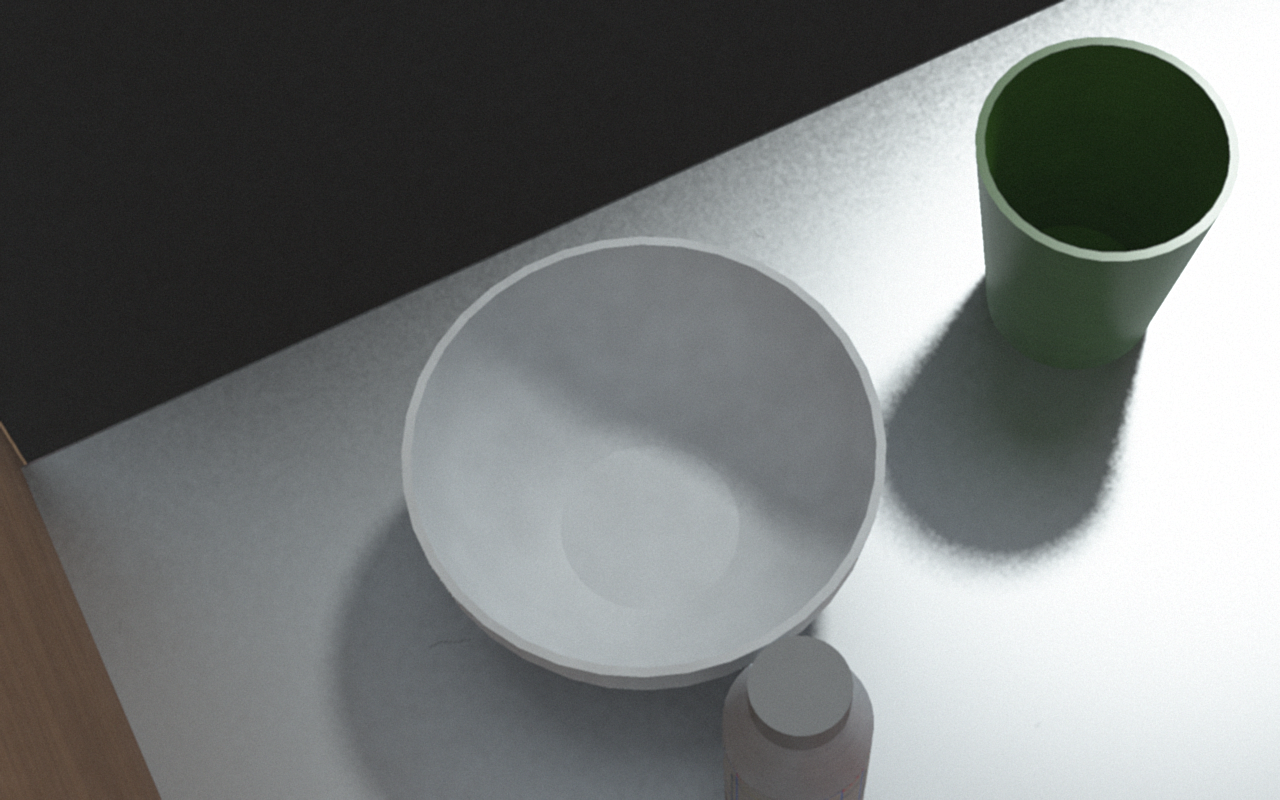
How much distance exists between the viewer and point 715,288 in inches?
32.05

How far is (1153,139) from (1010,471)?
0.395 feet

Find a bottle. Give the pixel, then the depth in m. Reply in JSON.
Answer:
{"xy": [797, 726], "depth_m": 0.694}

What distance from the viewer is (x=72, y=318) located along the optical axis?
1097 millimetres

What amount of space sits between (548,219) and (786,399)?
418mm

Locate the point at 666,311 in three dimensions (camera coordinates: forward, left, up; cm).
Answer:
(82.6, -0.9, 3.0)

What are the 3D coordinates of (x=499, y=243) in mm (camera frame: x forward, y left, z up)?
(1216, 69, 77)

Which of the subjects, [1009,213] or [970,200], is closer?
[1009,213]

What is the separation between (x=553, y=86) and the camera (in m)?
1.122

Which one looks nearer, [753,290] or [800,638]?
[800,638]

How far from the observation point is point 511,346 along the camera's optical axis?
32.19 inches

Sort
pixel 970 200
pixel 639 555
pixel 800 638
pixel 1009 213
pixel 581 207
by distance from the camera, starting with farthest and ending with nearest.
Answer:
pixel 581 207
pixel 970 200
pixel 639 555
pixel 1009 213
pixel 800 638

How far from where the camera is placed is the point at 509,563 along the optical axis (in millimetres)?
812

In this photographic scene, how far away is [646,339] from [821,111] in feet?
0.412

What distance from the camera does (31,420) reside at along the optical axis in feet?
3.778

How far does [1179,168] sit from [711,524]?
0.194 metres

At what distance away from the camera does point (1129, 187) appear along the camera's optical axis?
0.843 metres

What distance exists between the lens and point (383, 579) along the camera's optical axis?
826 millimetres
